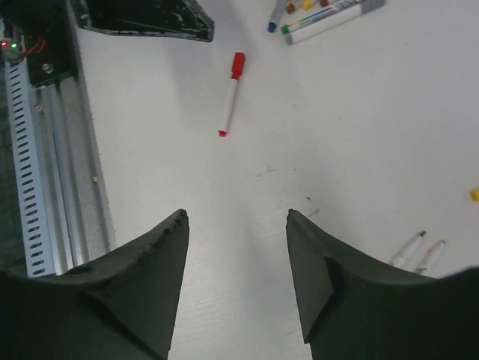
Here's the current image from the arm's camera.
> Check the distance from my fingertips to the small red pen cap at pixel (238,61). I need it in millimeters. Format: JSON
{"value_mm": 258}
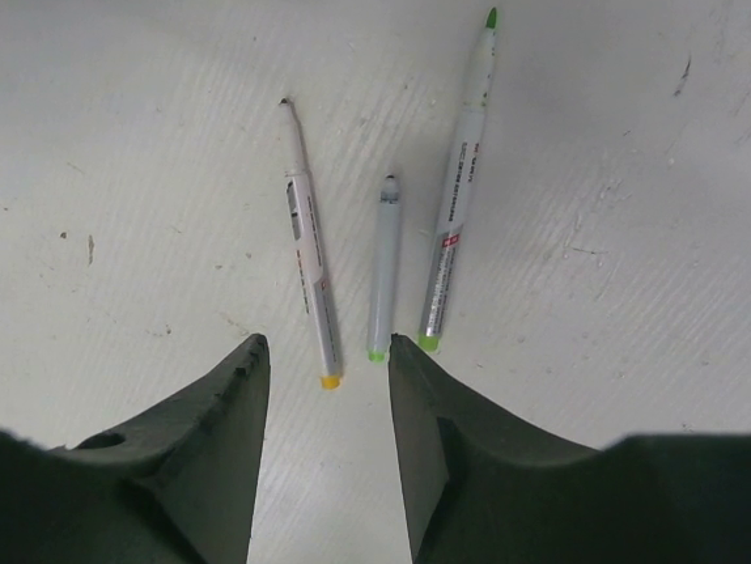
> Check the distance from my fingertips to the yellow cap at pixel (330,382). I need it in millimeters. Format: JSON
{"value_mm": 93}
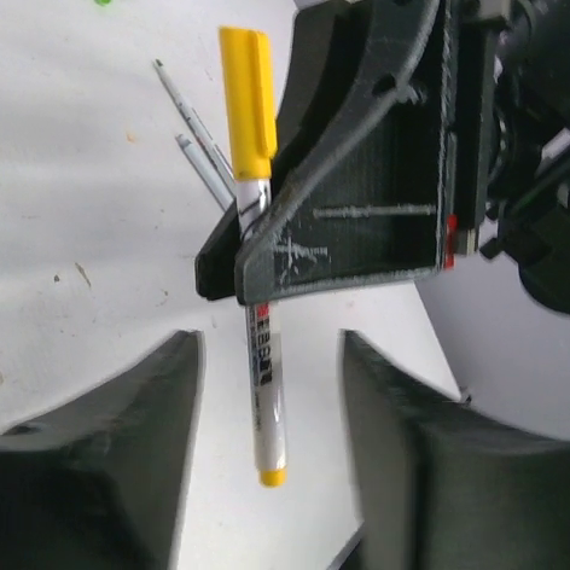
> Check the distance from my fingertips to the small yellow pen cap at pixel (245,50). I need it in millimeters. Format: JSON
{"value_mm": 84}
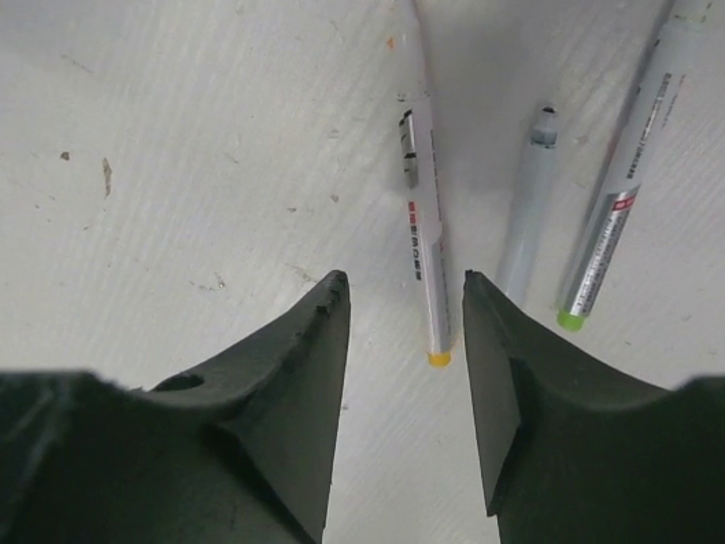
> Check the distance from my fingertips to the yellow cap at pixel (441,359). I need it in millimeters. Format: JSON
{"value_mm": 60}
